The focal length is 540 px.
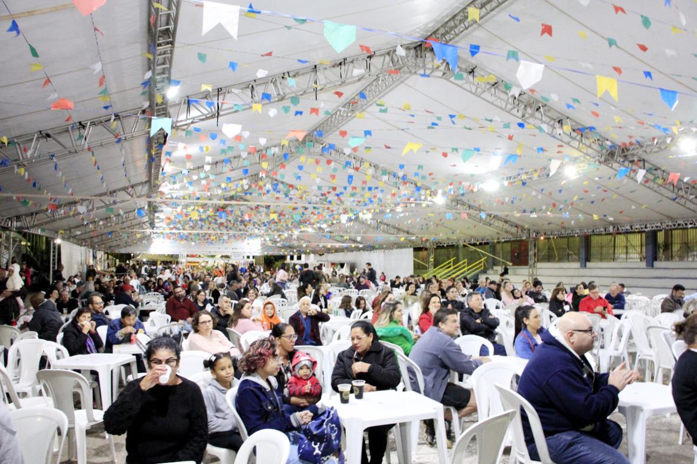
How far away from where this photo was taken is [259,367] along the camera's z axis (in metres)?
2.90

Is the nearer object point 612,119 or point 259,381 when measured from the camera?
point 259,381

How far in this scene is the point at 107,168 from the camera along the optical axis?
437 inches

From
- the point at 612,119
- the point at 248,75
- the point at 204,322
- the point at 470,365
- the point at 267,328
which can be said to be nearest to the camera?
the point at 470,365

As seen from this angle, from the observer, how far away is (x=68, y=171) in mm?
10383

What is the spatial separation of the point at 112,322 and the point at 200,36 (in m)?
3.36

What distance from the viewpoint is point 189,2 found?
5461mm

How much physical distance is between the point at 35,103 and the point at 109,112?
62.5 inches

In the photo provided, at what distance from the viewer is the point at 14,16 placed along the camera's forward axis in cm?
430

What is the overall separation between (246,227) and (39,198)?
54.0 ft

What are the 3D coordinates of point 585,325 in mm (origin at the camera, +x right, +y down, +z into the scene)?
(1184, 468, 2672)

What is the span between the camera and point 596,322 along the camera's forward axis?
7086 mm

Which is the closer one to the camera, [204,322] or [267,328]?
[204,322]

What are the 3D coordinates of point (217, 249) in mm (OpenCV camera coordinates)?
(-8417, 1137, 34406)

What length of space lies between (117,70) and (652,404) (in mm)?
6237

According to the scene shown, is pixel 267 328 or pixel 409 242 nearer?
pixel 267 328

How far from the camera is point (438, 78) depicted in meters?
9.52

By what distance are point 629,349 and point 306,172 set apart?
12090 millimetres

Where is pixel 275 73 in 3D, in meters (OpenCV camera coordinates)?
(-1.17, -2.55, 8.65)

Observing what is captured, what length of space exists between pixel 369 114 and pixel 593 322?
6444 mm

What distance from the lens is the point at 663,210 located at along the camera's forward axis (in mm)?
14281

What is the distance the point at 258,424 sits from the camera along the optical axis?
275 cm

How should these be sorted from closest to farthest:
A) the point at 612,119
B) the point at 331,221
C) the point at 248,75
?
the point at 248,75 → the point at 612,119 → the point at 331,221
